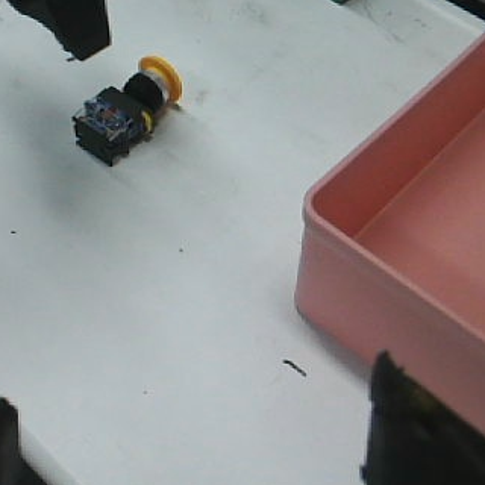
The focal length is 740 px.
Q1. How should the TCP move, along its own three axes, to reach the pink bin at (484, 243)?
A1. 19.1 cm right, 10.1 cm down, 34.7 cm forward

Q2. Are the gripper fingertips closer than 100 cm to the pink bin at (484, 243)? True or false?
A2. true

